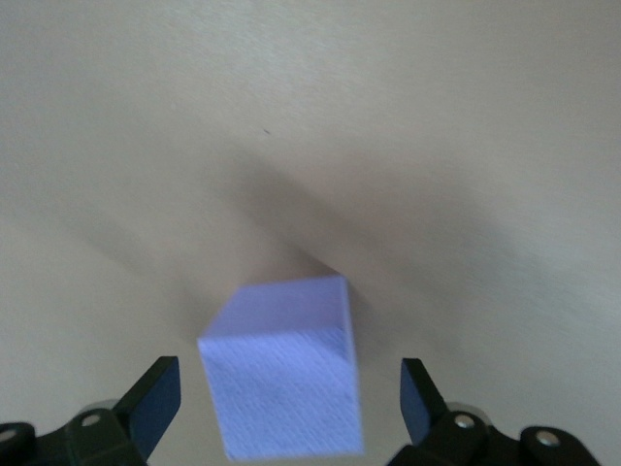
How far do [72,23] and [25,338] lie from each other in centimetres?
18.2

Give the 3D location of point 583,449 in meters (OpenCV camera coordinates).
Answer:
(0.067, 0.053, 0.092)

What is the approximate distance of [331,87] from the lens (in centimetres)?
17.9

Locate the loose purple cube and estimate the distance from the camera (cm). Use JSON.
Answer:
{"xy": [286, 381], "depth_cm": 15.5}

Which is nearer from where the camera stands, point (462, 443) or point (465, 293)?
point (462, 443)

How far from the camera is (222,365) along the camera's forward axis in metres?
0.16

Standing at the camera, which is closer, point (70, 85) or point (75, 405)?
point (70, 85)

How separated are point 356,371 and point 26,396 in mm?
212

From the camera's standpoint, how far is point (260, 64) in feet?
0.59

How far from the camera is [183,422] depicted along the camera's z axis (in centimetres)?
23.5

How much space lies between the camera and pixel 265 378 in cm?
15.6

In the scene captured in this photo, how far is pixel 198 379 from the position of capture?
0.23 meters

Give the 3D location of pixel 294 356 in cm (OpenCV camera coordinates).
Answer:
(-0.8, 4.8, 15.2)

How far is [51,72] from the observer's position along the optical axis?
187mm

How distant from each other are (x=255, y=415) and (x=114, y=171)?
142 mm

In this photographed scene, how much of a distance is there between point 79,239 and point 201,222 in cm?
7.2

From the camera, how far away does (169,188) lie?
198 millimetres

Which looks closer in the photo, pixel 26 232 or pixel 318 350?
pixel 318 350
